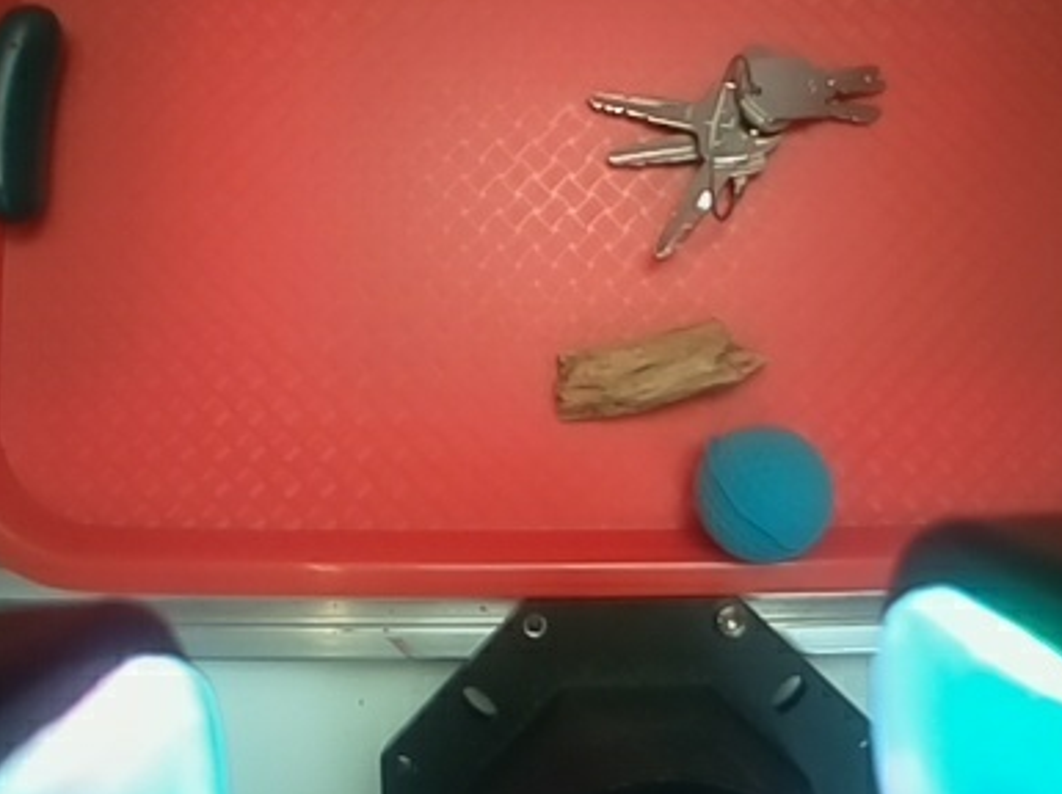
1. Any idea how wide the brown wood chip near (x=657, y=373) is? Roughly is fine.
Around 2 cm
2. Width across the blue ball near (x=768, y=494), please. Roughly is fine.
Around 4 cm
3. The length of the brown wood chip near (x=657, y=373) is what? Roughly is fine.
Around 6 cm
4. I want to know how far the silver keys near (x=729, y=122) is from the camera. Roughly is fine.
Around 30 cm
